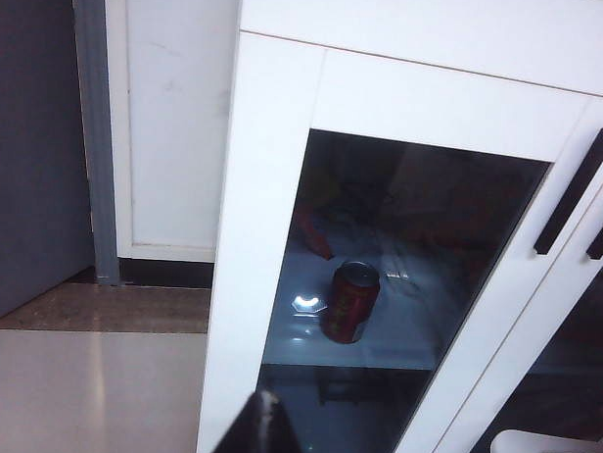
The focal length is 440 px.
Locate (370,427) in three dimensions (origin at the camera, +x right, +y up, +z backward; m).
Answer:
(0.119, -0.344, -0.762)

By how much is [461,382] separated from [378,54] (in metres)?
0.502

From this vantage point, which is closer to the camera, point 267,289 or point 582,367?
point 267,289

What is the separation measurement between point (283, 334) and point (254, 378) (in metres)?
0.073

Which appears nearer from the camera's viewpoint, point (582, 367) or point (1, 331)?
point (582, 367)

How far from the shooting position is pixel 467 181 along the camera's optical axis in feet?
1.557

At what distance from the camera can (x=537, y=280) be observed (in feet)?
1.800

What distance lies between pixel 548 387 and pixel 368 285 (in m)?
0.393

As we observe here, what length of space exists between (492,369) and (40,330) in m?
1.106

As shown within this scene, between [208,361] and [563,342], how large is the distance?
1.726 ft

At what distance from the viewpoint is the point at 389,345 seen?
65.1 cm

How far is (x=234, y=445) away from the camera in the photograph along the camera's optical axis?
7.8 cm

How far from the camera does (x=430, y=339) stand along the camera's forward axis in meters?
0.630

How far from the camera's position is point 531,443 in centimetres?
70.2

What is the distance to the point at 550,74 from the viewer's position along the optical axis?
401 mm

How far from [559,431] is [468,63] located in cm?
72.2

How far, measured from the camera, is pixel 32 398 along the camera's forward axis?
1021mm

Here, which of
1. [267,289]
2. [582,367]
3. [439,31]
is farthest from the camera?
[582,367]

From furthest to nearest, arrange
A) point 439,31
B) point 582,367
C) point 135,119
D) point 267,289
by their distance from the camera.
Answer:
point 135,119 → point 582,367 → point 267,289 → point 439,31

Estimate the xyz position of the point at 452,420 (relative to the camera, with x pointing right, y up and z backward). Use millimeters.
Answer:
(244, -312, -715)

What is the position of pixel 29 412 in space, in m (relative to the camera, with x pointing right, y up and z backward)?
(-0.605, -0.414, -0.993)

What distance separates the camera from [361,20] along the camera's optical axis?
0.362 metres

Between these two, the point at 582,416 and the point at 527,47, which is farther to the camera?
the point at 582,416
